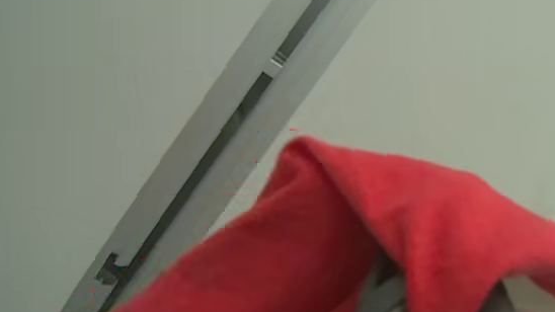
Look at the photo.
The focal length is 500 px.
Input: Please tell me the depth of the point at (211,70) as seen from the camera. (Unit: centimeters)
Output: The estimated depth of the point at (211,70) from the camera is 53.6 centimeters.
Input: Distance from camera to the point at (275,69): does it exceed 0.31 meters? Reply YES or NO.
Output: YES.
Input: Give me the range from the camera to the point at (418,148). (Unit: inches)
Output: The estimated depth of the point at (418,148) from the camera is 23.6 inches.
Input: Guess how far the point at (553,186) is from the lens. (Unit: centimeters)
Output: The camera is separated from the point at (553,186) by 68.3 centimeters.
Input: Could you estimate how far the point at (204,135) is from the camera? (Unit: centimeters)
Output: From the viewpoint of this photo, the point at (204,135) is 55.8 centimeters away.
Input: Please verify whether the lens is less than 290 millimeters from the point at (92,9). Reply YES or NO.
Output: NO.
